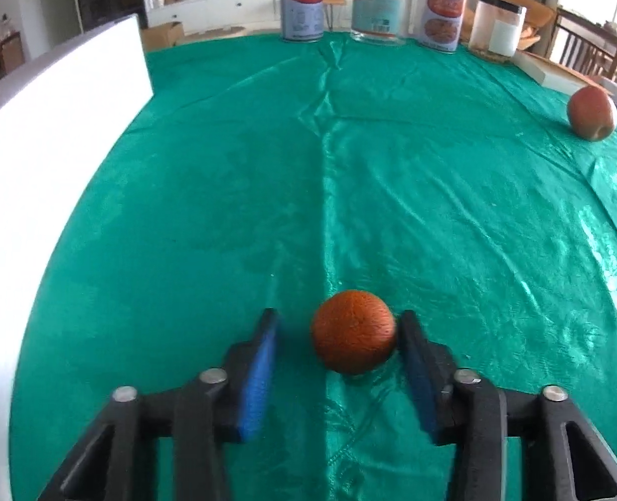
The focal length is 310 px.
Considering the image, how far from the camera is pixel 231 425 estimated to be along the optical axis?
0.065m

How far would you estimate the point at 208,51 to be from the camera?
14.28 inches

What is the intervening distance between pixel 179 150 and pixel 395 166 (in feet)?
0.519

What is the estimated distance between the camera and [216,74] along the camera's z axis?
0.299 m

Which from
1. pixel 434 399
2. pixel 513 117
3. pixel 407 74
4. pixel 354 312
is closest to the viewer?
pixel 434 399

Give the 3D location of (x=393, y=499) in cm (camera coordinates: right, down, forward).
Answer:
(2.9, 9.4, 8.4)

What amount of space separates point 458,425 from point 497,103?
0.336m

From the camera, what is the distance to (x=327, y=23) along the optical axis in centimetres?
201.7

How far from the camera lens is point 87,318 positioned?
13.1cm

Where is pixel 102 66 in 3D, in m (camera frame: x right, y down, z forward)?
(-0.183, -0.153, 0.185)

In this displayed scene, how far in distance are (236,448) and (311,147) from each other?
0.183 metres

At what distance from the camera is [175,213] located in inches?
6.75

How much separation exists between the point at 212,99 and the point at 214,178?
124 mm

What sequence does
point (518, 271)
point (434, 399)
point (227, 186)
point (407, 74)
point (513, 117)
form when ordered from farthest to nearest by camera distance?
1. point (407, 74)
2. point (513, 117)
3. point (227, 186)
4. point (518, 271)
5. point (434, 399)

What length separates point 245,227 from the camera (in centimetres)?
16.3

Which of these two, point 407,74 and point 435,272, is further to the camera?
point 407,74

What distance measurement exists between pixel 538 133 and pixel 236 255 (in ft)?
0.996

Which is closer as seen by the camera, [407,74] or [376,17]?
[407,74]

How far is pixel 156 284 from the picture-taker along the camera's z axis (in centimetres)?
14.4

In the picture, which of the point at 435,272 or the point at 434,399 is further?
the point at 435,272

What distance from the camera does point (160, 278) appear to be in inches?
5.74

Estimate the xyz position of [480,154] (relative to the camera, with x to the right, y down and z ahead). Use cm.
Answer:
(13.2, -7.4, 20.3)

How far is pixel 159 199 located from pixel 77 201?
81 mm
